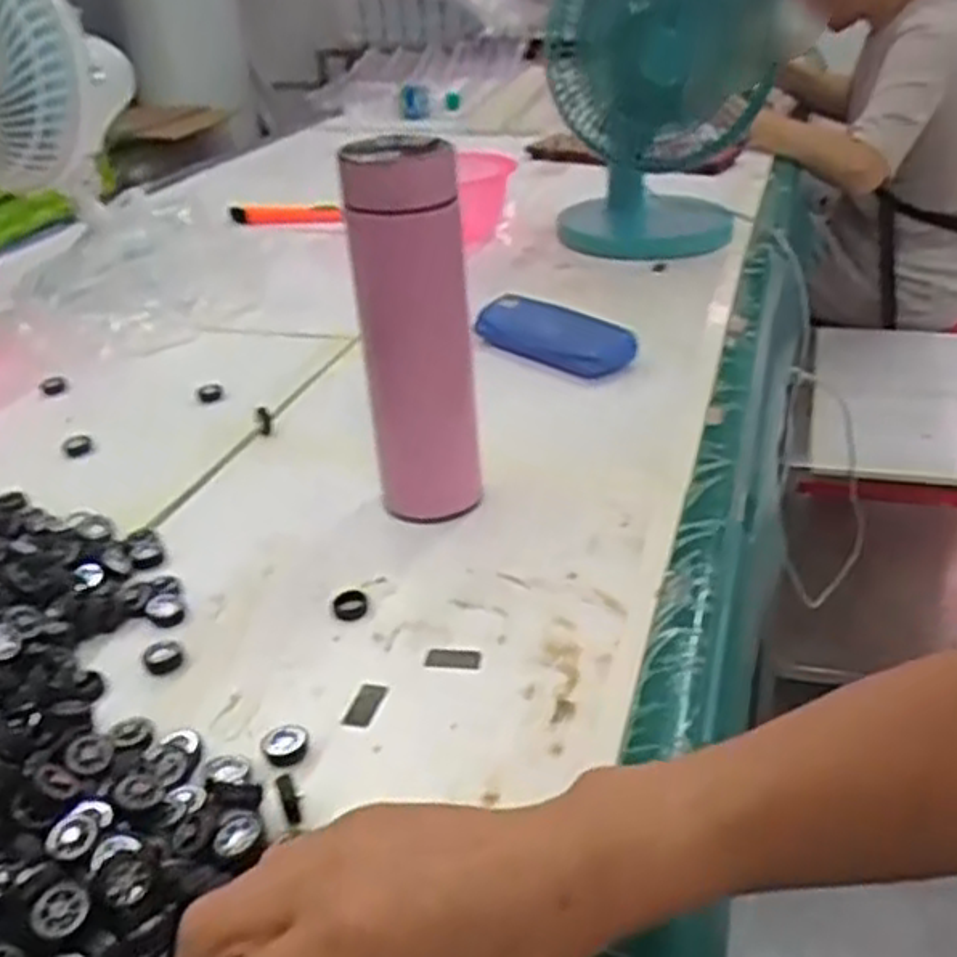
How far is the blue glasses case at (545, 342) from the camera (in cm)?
83.1
